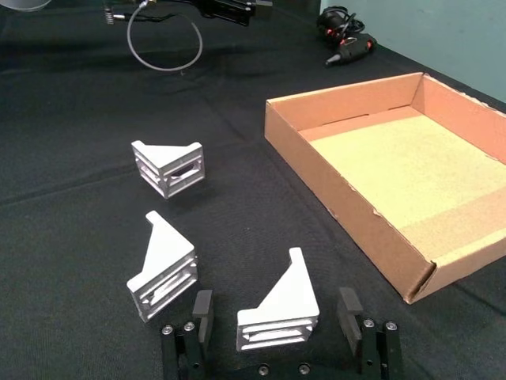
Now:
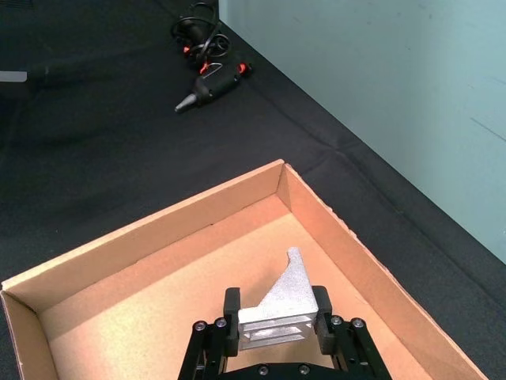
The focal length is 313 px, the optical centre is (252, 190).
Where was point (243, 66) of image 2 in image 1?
[369, 43]
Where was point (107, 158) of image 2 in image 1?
[285, 84]
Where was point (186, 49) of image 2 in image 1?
[329, 31]
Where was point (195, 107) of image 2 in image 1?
[338, 65]
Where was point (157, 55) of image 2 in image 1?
[302, 41]
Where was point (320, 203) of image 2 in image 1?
[455, 92]
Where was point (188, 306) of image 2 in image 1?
[362, 148]
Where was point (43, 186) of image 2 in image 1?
[249, 92]
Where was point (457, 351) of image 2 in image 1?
out of view
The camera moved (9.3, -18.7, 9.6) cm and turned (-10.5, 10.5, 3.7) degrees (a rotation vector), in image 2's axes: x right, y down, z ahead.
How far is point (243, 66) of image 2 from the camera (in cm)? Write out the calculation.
Same point in image 1: (369, 43)
Lens distortion: small
Without the rotation = (369, 43) rotated by (10.5, -10.5, -3.7) degrees = (304, -31)
Disparity in y = -31 - 66 = -97 px
Pixels from centre = -31 - 190 = -221 px
Depth = (focal length * move down - pixels from centre * move ahead) / disparity = (313 * (-18.7) - (-221) * 9.6) / (-97) = (-5853.1 - (-2121.6)) / (-97) = -3731.5 / (-97) = 38.5 cm
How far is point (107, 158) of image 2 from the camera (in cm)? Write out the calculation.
Same point in image 1: (285, 84)
Lens distortion: small
Without the rotation = (285, 84) rotated by (10.5, -10.5, -3.7) degrees = (218, 15)
Disparity in y = 15 - 158 = -143 px
Pixels from centre = 15 - 190 = -175 px
Depth = (focal length * move down - pixels from centre * move ahead) / disparity = (313 * (-18.7) - (-175) * 9.6) / (-143) = (-5853.1 - (-1680)) / (-143) = -4173.1 / (-143) = 29.2 cm
